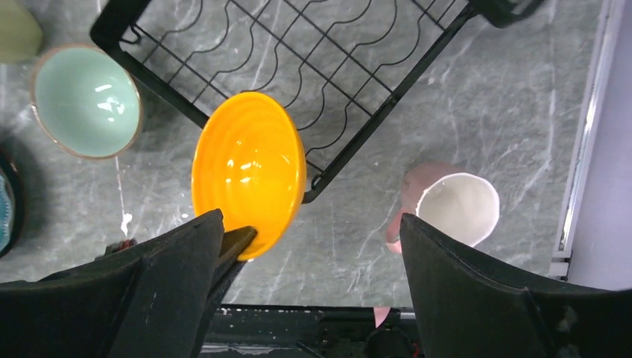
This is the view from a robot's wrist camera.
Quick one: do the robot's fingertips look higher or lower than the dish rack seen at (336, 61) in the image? Lower.
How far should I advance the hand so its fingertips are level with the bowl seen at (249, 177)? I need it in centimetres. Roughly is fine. About 9 cm.
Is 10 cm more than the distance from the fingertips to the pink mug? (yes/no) No.
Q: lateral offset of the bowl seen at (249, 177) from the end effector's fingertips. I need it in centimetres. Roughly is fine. 6 cm left.
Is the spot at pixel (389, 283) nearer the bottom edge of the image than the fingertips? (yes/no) Yes.
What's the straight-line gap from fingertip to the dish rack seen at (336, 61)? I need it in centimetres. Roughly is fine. About 29 cm.
